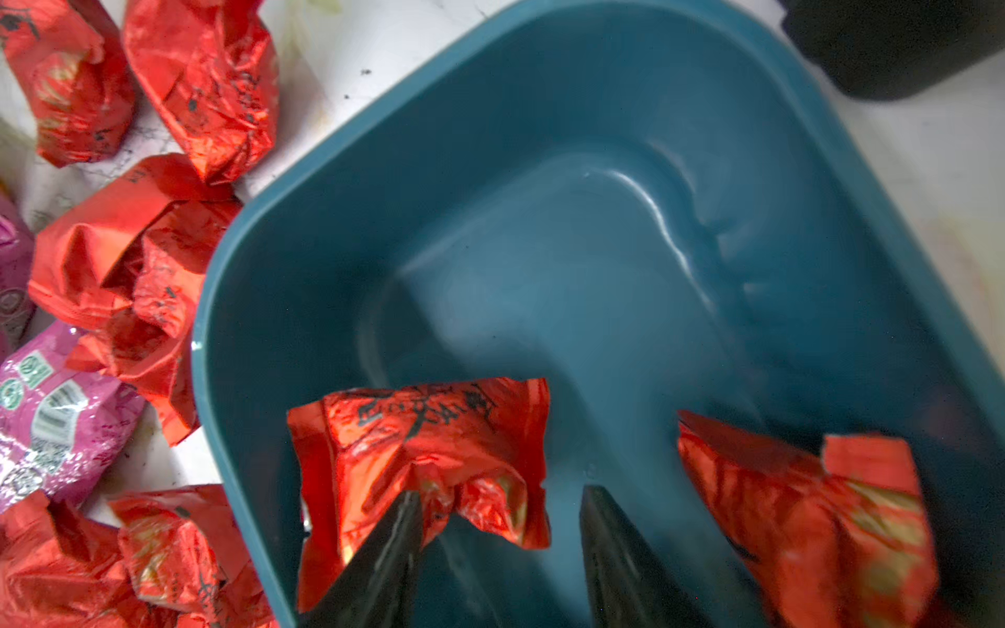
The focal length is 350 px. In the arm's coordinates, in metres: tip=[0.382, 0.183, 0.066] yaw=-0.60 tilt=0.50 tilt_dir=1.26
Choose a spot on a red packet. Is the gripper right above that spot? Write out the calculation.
Red packet: at (430, 451)
Going straight down, the gripper lands at: (505, 486)
Offset right in the image ~ -0.022 m
Offset up in the image ~ 0.012 m
Image right, in the arm's axes = (cos(yaw), sin(yaw)) = (cos(-0.60), sin(-0.60)) = (0.825, -0.565)
Image up, in the arm's axes = (-sin(yaw), cos(yaw)) = (0.565, 0.825)
Move = offset right * image right + offset up * image up = -0.022 * (0.825, -0.565) + 0.012 * (0.565, 0.825) = (-0.011, 0.022) m
Goal = tip + move = (0.382, 0.183) + (-0.011, 0.022) = (0.371, 0.205) m
Distance to move = sqrt((-0.011)**2 + 0.022**2) = 0.025 m
Lined up (within 0.02 m)? 0.025 >= 0.02, so no
